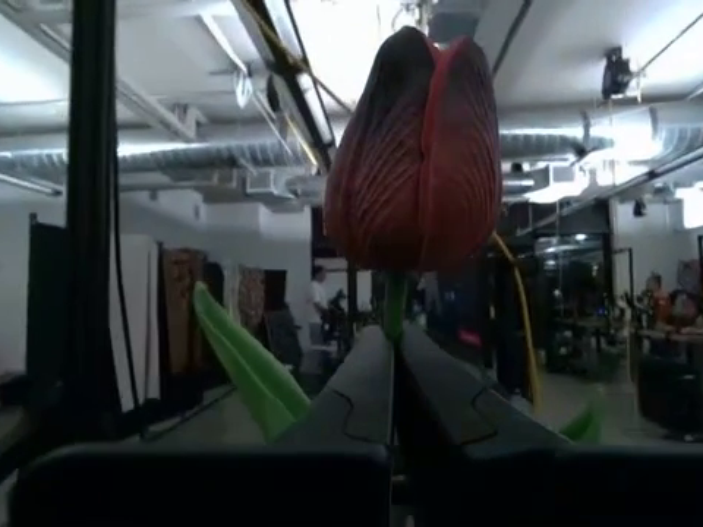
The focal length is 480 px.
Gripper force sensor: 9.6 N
Looking at this photo, is the spot at pixel (x=82, y=432) farther from the camera than the spot at pixel (x=453, y=221)? Reply YES or NO. YES
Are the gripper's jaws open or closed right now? Closed, or nearly so
In three-dimensional space, how far apart are the spot at pixel (x=97, y=101) and the dark maroon tulip at (x=421, y=139)? The direct distance between the spot at pixel (x=97, y=101) and the dark maroon tulip at (x=421, y=139) works out to 0.52m.
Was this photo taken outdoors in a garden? No, it was taken inside a large room.
Camera distance of the dark maroon tulip at (x=421, y=139)? The scene depth at the dark maroon tulip at (x=421, y=139) is 0.10m.
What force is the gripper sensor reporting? 9.6 N
i need the depth for the spot at pixel (x=8, y=274) The depth of the spot at pixel (x=8, y=274) is 4.62m.
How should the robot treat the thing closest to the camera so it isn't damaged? Hold it by the stem with a light grip and avoid squeezing the petals or leaves.
